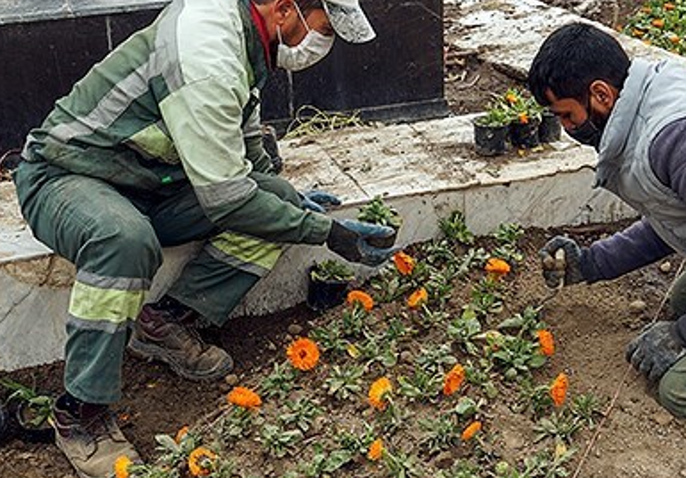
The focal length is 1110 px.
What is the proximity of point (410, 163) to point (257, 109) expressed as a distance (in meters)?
0.90

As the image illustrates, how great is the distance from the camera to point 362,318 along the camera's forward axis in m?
3.88

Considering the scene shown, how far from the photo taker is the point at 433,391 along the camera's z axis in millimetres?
3457

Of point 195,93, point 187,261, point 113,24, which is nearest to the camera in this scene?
point 195,93

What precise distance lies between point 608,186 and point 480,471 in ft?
3.11

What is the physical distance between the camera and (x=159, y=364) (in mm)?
3993

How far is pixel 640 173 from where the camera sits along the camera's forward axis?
3.14 meters

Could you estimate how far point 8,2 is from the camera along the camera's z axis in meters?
4.98

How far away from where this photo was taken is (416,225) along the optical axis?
4270 mm

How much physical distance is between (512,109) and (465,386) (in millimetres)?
1509

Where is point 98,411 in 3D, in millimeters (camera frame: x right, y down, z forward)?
(-747, 529, 3468)

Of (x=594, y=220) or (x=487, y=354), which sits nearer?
(x=487, y=354)

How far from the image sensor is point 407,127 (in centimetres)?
502

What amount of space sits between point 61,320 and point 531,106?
2.12 m

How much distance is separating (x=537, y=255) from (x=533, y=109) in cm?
73

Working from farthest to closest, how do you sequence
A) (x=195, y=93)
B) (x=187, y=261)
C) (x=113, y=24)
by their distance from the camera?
1. (x=113, y=24)
2. (x=187, y=261)
3. (x=195, y=93)

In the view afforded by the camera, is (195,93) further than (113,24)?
No

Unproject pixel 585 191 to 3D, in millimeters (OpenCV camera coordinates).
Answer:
(975, -190, 4425)

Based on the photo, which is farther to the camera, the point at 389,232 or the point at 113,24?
the point at 113,24

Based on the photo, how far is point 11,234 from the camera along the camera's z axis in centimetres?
401

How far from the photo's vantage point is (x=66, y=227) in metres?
3.45

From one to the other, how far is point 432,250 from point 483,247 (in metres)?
0.22

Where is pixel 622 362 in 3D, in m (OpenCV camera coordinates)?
(0.93, 0.41, 3.64)
